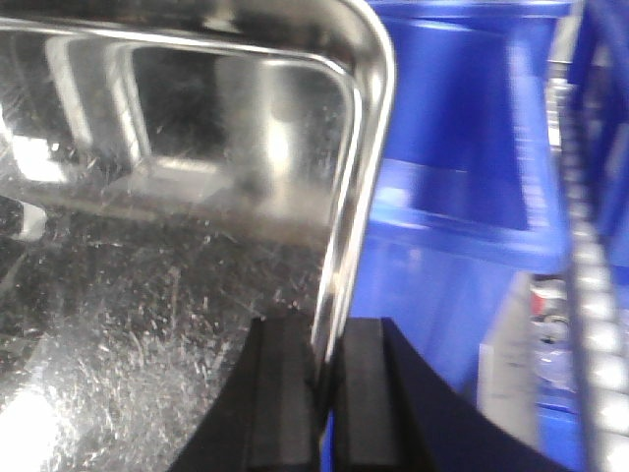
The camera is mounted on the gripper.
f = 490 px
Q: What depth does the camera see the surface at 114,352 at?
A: 15.8 cm
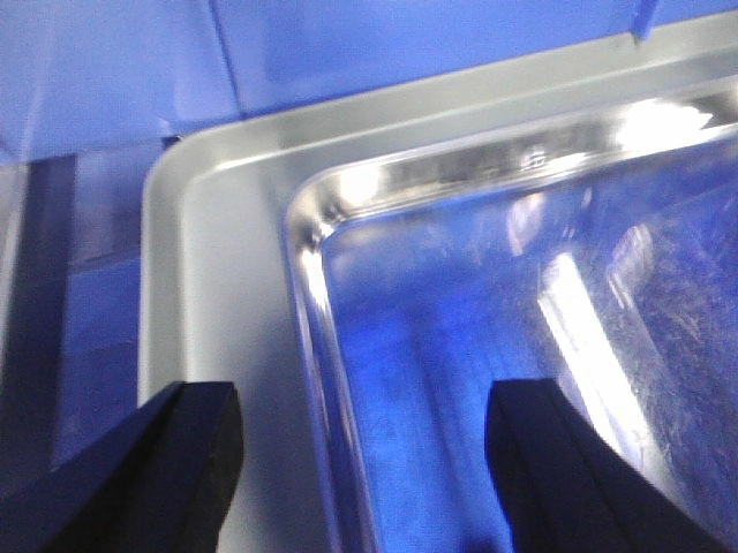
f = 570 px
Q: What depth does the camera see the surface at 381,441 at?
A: 20.0 cm
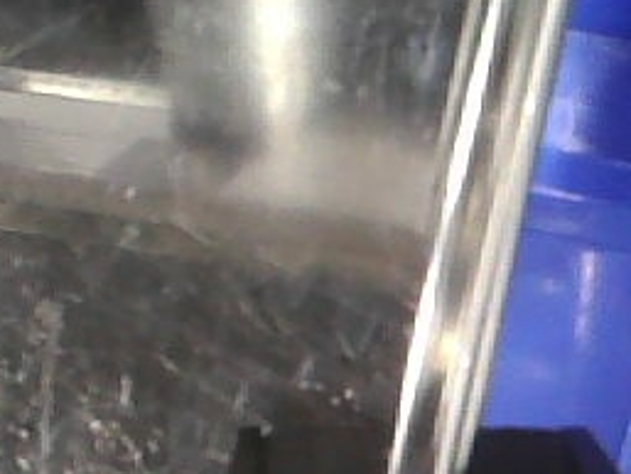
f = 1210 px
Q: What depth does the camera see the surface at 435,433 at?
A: 11.1 cm
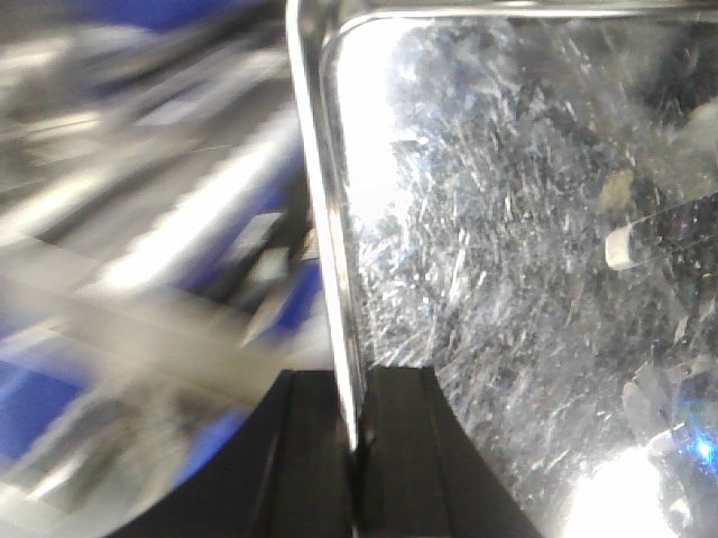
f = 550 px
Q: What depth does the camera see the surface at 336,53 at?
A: 15.0 cm
